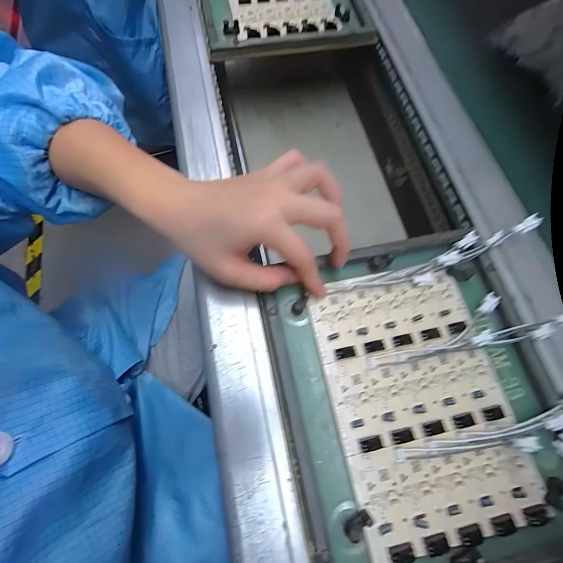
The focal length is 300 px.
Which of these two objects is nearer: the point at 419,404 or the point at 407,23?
the point at 419,404

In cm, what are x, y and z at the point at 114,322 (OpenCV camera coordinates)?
(-23.3, 5.6, 42.4)

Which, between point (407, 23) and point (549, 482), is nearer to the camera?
point (549, 482)

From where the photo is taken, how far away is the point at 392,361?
0.240m

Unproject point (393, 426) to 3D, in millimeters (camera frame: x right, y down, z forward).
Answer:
(83, 107, 225)

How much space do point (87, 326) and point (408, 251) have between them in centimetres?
41.3

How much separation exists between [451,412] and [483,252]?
0.449ft

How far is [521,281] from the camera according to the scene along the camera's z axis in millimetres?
265

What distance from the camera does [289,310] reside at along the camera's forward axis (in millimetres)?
253

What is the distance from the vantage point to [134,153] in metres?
0.239

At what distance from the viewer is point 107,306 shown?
1.414 feet

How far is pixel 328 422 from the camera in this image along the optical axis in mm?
225

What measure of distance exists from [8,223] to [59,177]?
9.1 centimetres

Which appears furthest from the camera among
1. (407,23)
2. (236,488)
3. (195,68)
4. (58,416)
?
(407,23)

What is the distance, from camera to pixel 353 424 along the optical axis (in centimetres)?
22.5

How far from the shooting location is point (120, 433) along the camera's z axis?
266 mm

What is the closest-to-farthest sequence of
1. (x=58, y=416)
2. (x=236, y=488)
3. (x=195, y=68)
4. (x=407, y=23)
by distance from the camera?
(x=236, y=488), (x=58, y=416), (x=195, y=68), (x=407, y=23)

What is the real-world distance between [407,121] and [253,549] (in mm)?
415

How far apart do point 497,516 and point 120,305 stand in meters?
0.458

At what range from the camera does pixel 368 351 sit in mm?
244

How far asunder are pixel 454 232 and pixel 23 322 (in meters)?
0.366

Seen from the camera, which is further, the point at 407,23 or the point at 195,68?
the point at 407,23

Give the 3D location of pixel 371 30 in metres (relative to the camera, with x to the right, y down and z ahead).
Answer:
(0.108, -0.303, 0.368)
